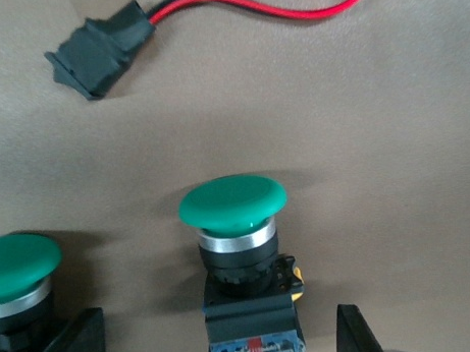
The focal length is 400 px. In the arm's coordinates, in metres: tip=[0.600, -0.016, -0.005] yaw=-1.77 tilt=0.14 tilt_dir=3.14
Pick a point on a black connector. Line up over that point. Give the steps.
Black connector: at (103, 50)
Spot straight below the gripper: (223, 315)
Offset right in the picture: about -0.037 m
Offset up in the picture: about 0.107 m
Picture right, in the arm's axes = (cos(yaw), sin(yaw)) = (cos(-1.77), sin(-1.77)) = (-0.198, -0.980)
Picture up, in the arm's axes = (-sin(yaw), cos(yaw)) = (0.980, -0.198)
Move = offset right * picture right + offset up * picture up = -0.037 * (-0.198, -0.980) + 0.107 * (0.980, -0.198) = (0.112, 0.015) m
Target = tip + move = (0.600, -0.016) + (0.112, 0.015) = (0.712, -0.001) m
Length of the move = sqrt(0.112^2 + 0.015^2) = 0.113 m
Already lined up (within 0.02 m)? 0.113 >= 0.02, so no
